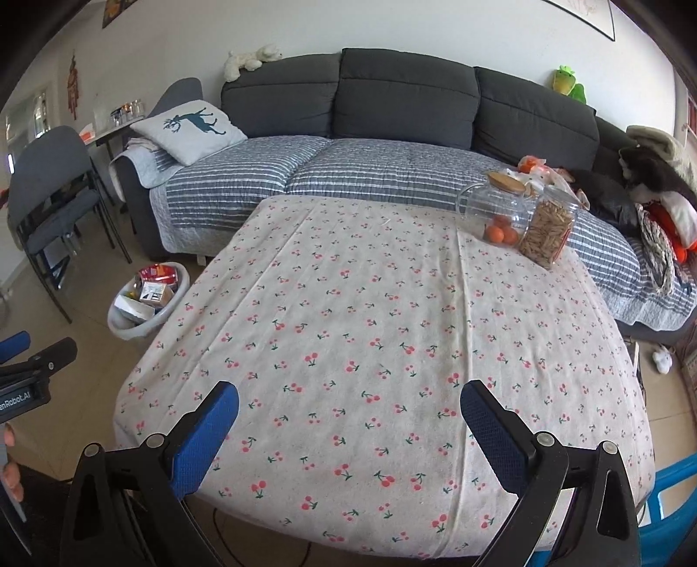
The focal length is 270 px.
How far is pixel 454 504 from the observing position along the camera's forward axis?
17.1 centimetres

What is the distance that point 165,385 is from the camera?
248 millimetres

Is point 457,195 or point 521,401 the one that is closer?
point 521,401

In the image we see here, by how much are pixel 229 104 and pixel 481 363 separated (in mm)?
1364

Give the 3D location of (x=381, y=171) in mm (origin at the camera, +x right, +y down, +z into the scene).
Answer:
(76, -330, 592)

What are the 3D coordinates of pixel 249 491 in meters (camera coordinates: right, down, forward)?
(-0.087, 0.160, 0.181)

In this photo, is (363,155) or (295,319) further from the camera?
(363,155)

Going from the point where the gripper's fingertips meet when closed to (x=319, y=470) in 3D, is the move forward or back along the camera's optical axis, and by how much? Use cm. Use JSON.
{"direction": "forward", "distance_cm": 7.2}

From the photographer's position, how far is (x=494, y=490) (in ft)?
0.575

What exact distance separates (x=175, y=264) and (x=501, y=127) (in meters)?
1.169

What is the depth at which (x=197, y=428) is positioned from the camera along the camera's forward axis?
0.072 metres

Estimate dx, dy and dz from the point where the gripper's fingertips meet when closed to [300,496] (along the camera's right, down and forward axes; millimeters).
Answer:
(-43, 122, 53)

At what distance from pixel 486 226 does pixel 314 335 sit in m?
0.387

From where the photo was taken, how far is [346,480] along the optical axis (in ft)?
0.640

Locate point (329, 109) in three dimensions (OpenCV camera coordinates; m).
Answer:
(-0.084, -0.812, 0.888)

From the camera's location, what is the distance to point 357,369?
28.1 centimetres

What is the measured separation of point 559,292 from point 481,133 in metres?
0.813

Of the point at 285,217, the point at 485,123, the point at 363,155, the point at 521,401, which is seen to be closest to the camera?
the point at 521,401

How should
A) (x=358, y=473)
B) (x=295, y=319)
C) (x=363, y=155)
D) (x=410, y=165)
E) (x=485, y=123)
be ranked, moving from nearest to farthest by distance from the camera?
(x=358, y=473)
(x=295, y=319)
(x=410, y=165)
(x=363, y=155)
(x=485, y=123)

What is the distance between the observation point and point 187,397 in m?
0.241

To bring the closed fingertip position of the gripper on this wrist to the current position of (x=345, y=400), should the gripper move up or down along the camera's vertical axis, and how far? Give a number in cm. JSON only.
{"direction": "down", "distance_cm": 5.6}

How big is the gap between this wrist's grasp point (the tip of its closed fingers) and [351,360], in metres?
0.161

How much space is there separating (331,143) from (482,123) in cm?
61.5

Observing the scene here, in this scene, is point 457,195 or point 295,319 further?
point 457,195

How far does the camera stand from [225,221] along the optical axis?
27.75 inches

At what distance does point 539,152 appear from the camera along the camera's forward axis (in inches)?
28.73
